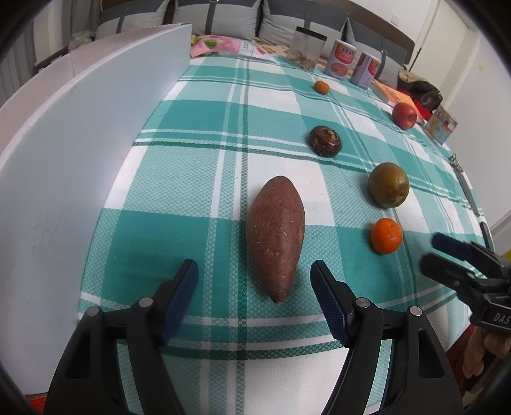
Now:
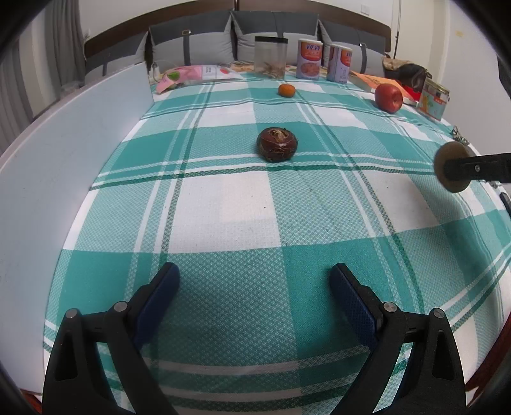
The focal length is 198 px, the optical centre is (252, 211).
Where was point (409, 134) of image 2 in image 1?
[416, 153]
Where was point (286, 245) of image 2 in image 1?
[338, 226]
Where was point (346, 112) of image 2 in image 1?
[369, 121]
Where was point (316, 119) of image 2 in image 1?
[348, 123]
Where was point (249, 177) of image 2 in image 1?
[306, 165]
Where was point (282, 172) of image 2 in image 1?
[329, 167]
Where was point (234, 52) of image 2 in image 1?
[257, 28]
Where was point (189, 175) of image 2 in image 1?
[253, 151]
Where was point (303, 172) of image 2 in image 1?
[343, 170]
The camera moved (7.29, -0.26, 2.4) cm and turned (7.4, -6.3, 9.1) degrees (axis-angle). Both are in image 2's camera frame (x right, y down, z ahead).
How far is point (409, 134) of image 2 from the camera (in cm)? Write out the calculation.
Same point in image 1: (416, 153)
Lens distortion: too large to triangulate
Estimated depth ≈ 25.2 cm
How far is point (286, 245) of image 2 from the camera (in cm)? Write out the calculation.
Same point in image 1: (338, 226)
Lens distortion: too large to triangulate
Estimated depth ≈ 12.6 cm
